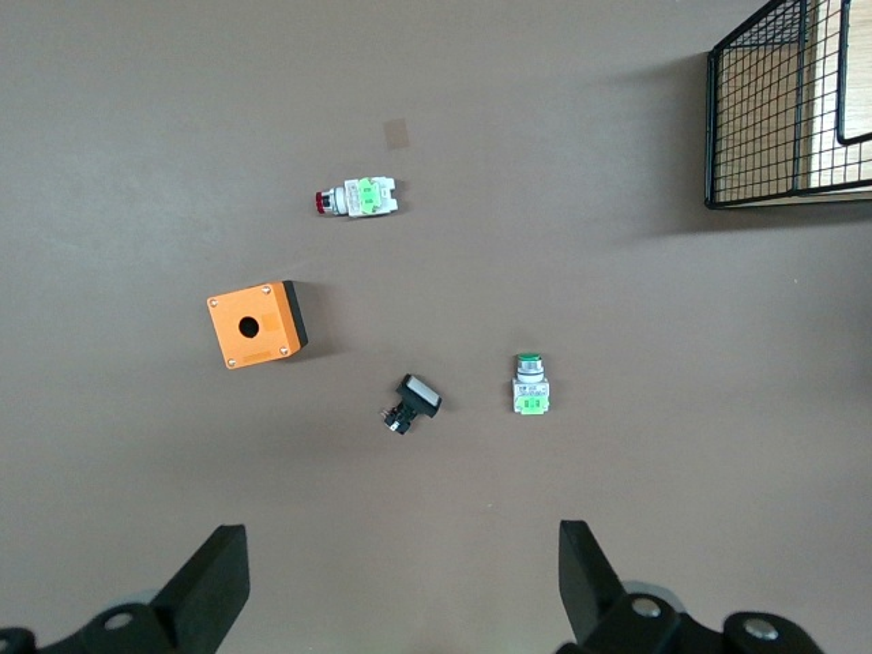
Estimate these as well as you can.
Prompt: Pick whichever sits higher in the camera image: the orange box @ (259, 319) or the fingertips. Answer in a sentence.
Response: The orange box @ (259, 319) is higher in the camera image.

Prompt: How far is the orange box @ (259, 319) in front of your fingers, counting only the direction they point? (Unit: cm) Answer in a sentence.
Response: The gripper's remaining advance to be level with the orange box @ (259, 319) is 37.2 cm.

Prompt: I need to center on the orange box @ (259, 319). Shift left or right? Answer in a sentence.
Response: To reach the orange box @ (259, 319), the hand has to go left.

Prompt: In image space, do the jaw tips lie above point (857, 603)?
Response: Yes.

